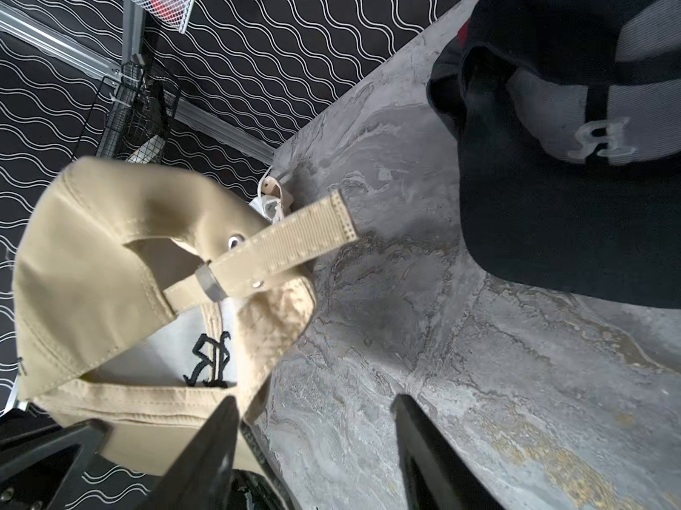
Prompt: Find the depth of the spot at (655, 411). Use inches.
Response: approximately 8 inches

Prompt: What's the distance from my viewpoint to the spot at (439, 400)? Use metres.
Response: approximately 0.30 metres

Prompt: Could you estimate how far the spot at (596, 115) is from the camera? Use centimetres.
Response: approximately 22 centimetres

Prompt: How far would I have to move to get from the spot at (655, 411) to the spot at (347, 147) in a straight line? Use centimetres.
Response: approximately 50 centimetres

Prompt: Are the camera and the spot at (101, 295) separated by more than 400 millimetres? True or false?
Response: false

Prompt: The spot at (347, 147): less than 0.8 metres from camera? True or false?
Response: true

